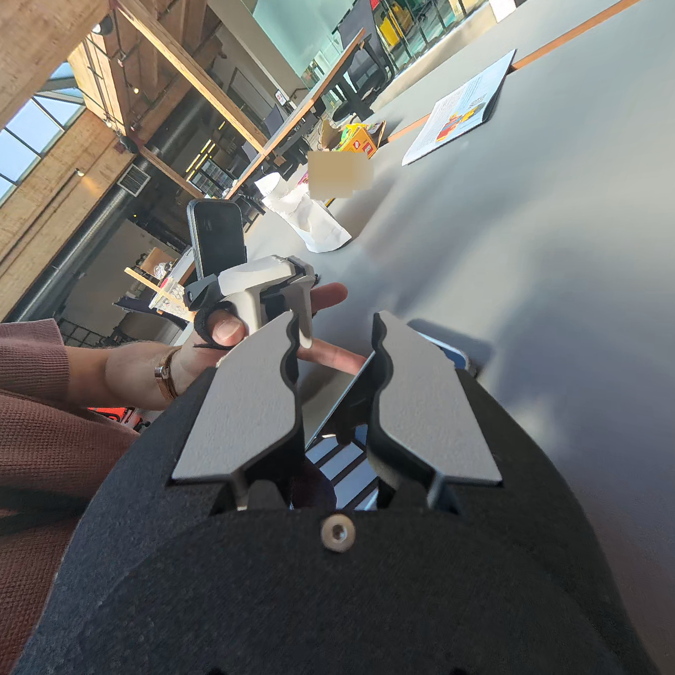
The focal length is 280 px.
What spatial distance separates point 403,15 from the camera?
3.368 m

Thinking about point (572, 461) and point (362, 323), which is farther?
point (362, 323)

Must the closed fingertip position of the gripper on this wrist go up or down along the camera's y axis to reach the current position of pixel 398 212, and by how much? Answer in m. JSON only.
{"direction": "up", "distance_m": 0.132}

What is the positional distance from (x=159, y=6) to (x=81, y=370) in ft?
24.328

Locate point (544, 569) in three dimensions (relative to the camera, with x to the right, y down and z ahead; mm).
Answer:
(36, 40, 49)

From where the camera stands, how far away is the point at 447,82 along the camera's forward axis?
42.2 cm

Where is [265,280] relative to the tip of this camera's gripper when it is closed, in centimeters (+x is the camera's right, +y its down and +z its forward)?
(-3.9, -2.1, 1.2)

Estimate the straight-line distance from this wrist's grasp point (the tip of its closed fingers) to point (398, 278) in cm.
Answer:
13.6

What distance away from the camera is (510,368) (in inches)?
5.89

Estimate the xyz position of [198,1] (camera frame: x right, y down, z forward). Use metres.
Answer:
(-2.429, -5.876, 4.959)

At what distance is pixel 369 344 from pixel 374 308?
3.9cm

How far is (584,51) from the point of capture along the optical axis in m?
0.239

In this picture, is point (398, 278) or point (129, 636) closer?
point (129, 636)

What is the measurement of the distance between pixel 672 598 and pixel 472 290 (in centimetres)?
15.5

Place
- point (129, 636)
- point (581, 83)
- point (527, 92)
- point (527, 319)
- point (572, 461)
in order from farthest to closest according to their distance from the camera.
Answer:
1. point (527, 92)
2. point (581, 83)
3. point (527, 319)
4. point (572, 461)
5. point (129, 636)

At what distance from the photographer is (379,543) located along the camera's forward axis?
0.158ft

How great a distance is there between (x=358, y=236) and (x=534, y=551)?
0.355 metres

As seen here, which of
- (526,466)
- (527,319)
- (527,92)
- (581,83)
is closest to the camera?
(526,466)

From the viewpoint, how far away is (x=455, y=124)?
1.034ft

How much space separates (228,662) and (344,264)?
342mm

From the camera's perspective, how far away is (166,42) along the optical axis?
3.612m

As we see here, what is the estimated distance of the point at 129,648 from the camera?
0.124 feet

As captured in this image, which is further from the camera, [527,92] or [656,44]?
[527,92]

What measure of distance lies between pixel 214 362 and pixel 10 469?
0.186 m

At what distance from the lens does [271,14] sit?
397.7cm

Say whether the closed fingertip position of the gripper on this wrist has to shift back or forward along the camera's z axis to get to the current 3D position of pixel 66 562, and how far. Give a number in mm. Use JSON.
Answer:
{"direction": "back", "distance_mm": 95}

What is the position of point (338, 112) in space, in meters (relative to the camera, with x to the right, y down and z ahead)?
(0.009, -2.182, 2.748)
